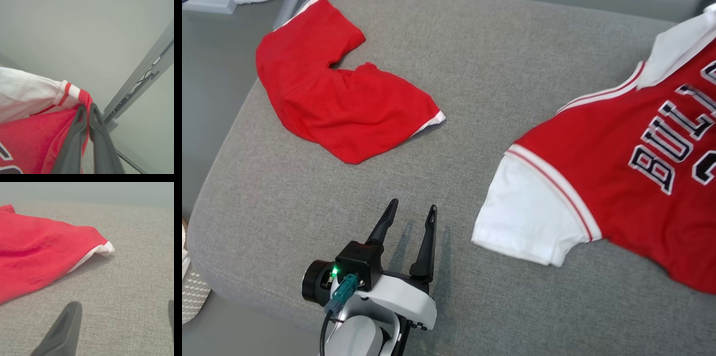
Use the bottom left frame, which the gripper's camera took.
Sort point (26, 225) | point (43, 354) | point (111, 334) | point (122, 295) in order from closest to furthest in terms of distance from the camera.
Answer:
point (43, 354) → point (111, 334) → point (122, 295) → point (26, 225)

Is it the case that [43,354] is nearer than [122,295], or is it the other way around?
[43,354]

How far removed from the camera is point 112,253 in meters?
0.24

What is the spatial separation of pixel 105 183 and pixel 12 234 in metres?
0.47

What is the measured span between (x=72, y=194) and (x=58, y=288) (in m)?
0.52

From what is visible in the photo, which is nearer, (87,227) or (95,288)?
(95,288)

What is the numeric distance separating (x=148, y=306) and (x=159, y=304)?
1.0 centimetres

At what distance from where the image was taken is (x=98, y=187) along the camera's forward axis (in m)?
0.65

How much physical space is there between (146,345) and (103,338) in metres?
0.03

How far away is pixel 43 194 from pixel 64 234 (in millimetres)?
507

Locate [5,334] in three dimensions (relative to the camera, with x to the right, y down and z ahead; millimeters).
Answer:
(-62, 52, 180)

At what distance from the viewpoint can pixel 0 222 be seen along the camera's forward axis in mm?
241

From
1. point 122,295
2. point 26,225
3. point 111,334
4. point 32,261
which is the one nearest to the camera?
point 111,334

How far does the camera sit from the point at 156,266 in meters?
0.23

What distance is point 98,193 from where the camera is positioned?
659 millimetres

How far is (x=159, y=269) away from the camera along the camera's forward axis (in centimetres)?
22.0

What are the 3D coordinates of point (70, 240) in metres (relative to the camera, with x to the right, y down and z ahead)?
(-0.015, -0.027, 0.225)

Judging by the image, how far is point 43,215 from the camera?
35.1 centimetres

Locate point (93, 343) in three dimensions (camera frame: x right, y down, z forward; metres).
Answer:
(0.005, 0.057, 0.164)

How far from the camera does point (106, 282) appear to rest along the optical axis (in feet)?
0.69

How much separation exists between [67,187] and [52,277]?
515 mm

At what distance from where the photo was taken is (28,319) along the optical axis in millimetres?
188
